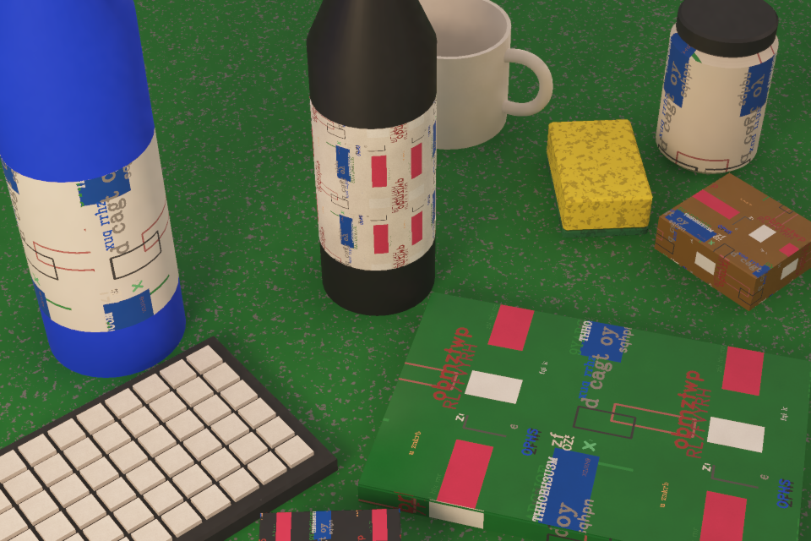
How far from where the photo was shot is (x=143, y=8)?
117.5cm

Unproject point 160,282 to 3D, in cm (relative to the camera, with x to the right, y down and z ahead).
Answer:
(-14.9, 0.7, 82.7)

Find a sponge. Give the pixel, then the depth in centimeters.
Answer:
(598,178), 93.9 centimeters

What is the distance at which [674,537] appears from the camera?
739 millimetres

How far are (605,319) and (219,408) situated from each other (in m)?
0.257

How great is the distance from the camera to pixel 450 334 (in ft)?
2.806

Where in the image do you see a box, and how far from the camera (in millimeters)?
(737, 240), 897 millimeters

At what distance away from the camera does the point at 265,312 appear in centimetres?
89.3

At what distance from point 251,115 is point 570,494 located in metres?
0.438

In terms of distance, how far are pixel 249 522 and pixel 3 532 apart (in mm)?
133

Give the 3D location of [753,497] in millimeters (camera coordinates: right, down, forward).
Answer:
(193, 126, 758)

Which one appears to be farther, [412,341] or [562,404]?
[412,341]

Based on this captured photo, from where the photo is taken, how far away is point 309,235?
3.117 feet

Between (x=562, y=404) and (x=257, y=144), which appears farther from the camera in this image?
(x=257, y=144)

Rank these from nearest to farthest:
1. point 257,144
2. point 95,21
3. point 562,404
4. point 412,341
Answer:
point 95,21 < point 562,404 < point 412,341 < point 257,144

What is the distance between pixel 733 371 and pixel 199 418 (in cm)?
32.3

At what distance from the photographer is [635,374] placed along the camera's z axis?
82.8 cm

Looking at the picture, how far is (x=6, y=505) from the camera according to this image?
0.756m

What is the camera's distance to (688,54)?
0.939 metres
